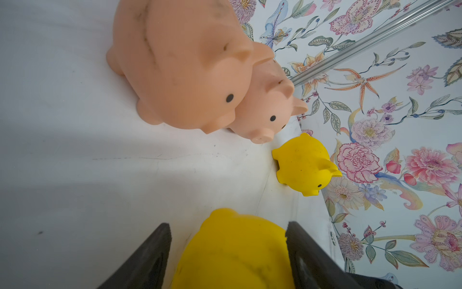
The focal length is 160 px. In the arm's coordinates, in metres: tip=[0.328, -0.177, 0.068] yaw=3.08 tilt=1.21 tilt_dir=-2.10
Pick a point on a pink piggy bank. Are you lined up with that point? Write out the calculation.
Pink piggy bank: pixel (267, 107)
Going straight down, the gripper lands at: (166, 235)
Offset right in the image ≈ 0.060 m
Offset up in the image ≈ 0.123 m
Image right, in the arm's axes = (cos(yaw), sin(yaw)) = (cos(3.08), sin(3.08)) = (-0.998, 0.062)
Image up, in the arm's axes = (-sin(yaw), cos(yaw)) = (-0.062, -0.998)
Move = offset right * image right + offset up * image up = 0.060 * (-0.998, 0.062) + 0.123 * (-0.062, -0.998) = (-0.068, -0.119) m
New position = tip + move = (0.328, -0.177) + (-0.068, -0.119) = (0.260, -0.296) m
Length of the move = sqrt((-0.068)^2 + (-0.119)^2) = 0.137 m
Lined up (within 0.02 m)? 0.137 >= 0.02, so no
